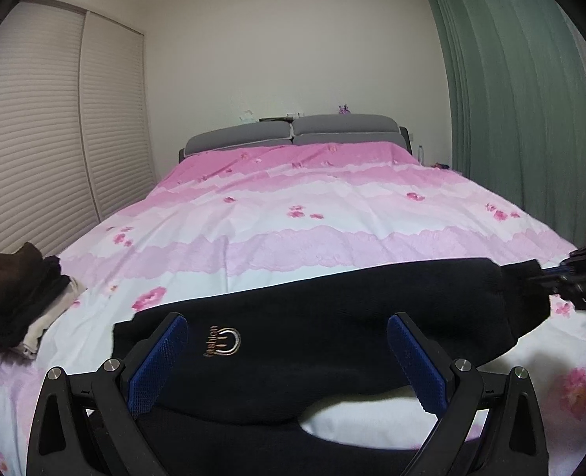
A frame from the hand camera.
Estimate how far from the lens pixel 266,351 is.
0.242 m.

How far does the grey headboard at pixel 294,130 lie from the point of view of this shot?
1.776 m.

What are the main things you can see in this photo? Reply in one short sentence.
There is a bed with a headboard, a black garment, some folded fabric, a curtain, a slatted door and gripper fingers.

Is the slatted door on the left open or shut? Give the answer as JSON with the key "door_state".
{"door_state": "shut"}

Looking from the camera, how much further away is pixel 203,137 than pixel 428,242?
1.372 m.

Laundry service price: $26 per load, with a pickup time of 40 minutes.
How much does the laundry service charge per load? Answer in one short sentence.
The laundry service charges $26 per load.

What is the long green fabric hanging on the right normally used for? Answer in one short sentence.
It is a curtain, normally used to cover a window and block light.

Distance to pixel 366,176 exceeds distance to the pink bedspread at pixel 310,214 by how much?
0.352 m.

